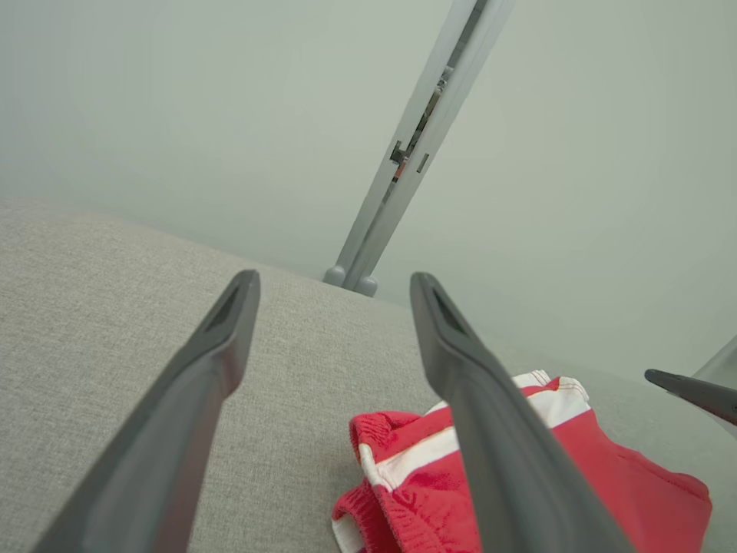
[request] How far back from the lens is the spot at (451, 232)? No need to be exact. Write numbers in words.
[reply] seventy-three centimetres
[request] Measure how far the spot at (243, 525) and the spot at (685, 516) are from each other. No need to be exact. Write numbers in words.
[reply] thirty-two centimetres
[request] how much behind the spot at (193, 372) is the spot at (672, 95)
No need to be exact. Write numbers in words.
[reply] fifty-eight centimetres
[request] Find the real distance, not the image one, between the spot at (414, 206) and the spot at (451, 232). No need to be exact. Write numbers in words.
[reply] nine centimetres
